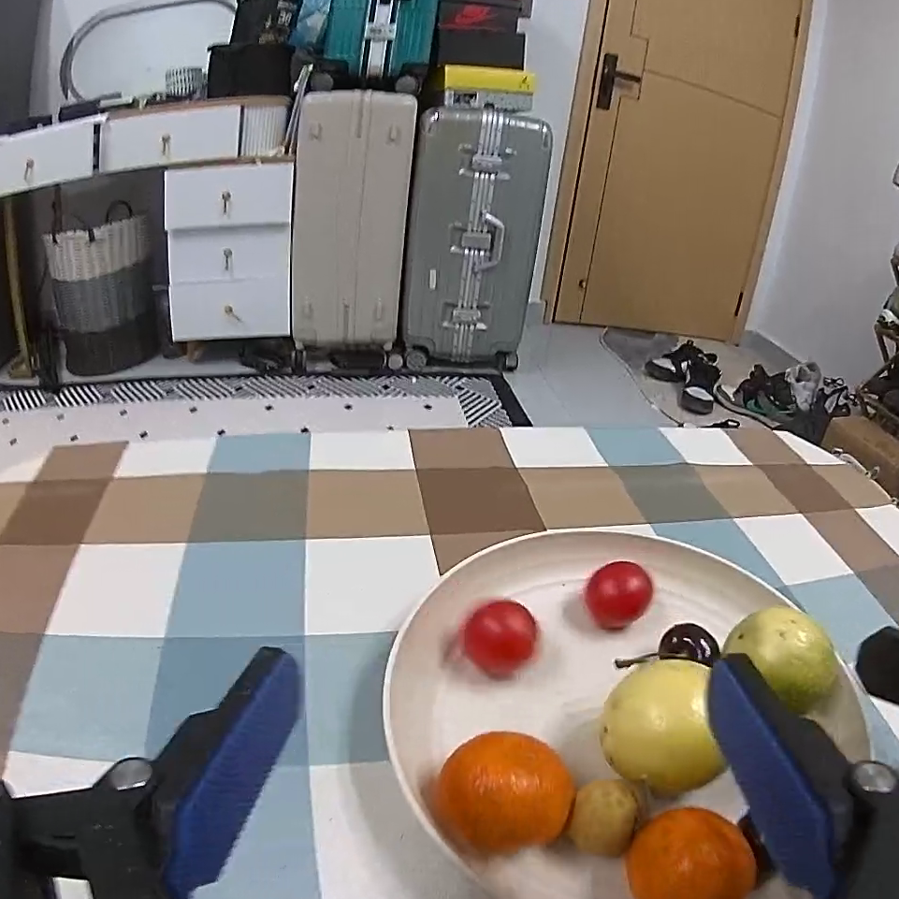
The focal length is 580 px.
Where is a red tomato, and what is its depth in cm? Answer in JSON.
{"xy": [619, 592], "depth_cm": 25.0}
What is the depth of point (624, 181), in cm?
184.2
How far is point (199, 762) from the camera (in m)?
0.066
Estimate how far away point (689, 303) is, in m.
2.186
